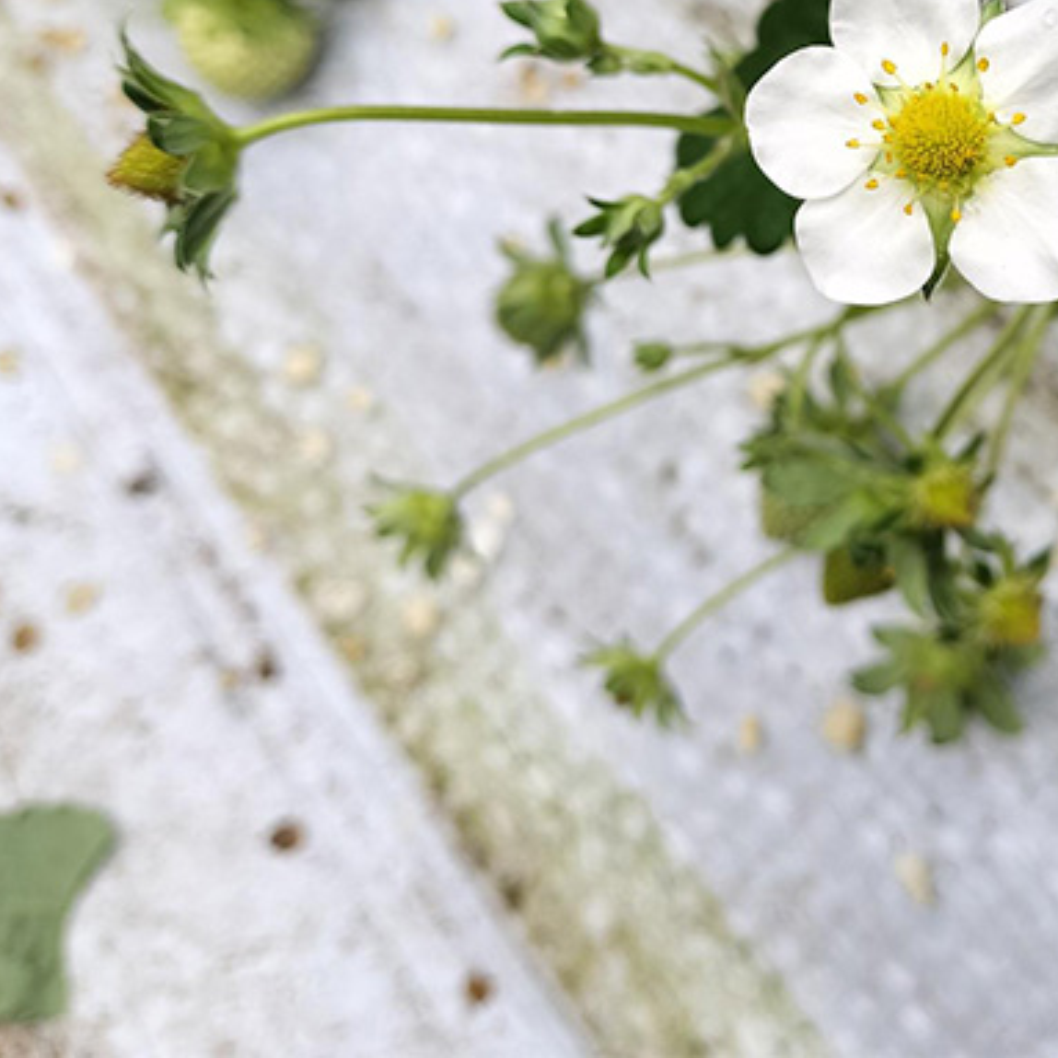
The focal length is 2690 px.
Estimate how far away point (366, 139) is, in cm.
34.0
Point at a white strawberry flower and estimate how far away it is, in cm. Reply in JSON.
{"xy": [937, 133], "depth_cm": 20.4}
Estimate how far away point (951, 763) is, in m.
0.297
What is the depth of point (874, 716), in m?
0.301
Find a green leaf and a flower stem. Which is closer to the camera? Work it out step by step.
Green leaf: at (741, 175), depth: about 23.0 cm
Flower stem: at (487, 114), depth: about 20.9 cm
Compare the depths: 20.9 < 23.0
Closer: flower stem
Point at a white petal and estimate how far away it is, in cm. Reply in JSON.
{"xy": [1048, 67], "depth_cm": 19.6}
